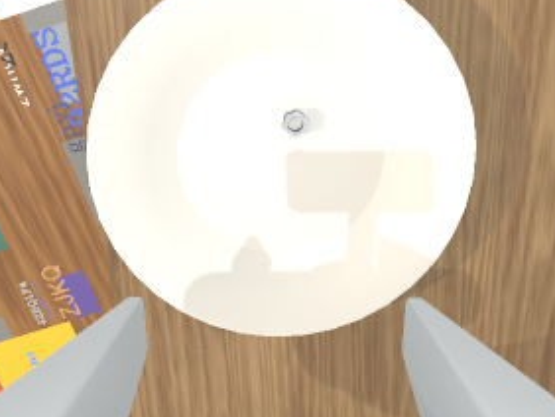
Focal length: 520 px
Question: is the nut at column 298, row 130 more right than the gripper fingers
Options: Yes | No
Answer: Yes

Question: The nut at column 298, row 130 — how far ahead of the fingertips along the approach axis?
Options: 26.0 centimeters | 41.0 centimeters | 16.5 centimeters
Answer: 16.5 centimeters

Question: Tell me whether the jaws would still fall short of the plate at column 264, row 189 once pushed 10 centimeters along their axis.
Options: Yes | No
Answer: Yes

